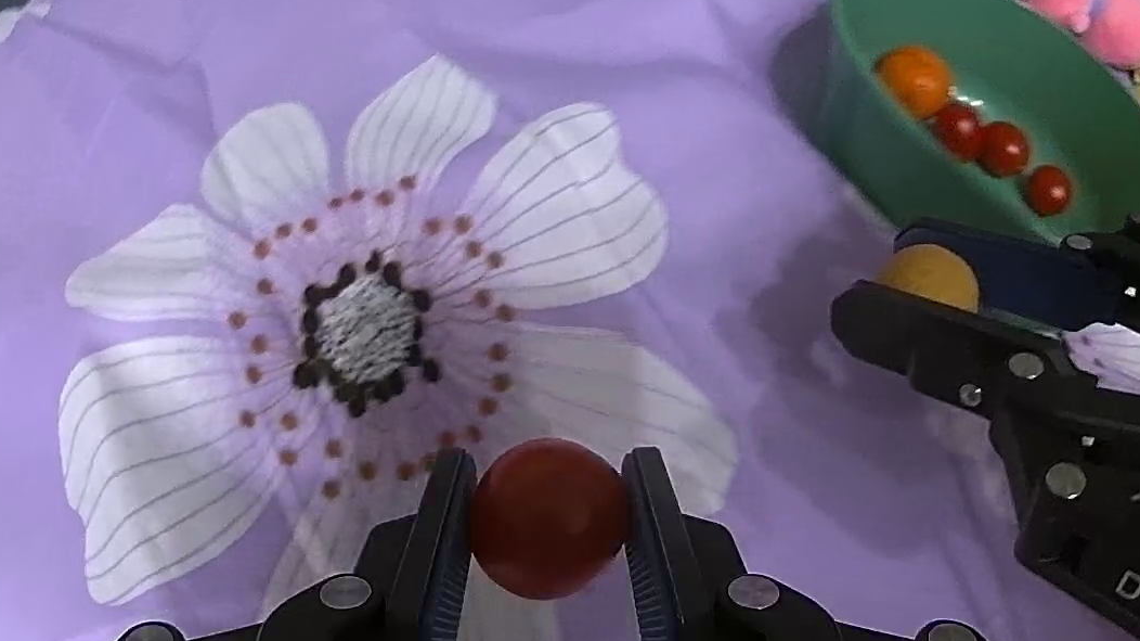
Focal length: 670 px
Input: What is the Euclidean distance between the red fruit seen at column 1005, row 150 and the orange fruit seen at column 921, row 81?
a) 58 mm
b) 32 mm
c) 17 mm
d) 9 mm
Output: a)
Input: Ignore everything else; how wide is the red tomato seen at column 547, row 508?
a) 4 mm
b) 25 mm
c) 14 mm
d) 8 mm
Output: b)
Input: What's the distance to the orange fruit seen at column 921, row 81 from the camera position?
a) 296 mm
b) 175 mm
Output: a)
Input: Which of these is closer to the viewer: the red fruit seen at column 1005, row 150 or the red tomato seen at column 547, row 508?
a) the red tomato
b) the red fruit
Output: a)
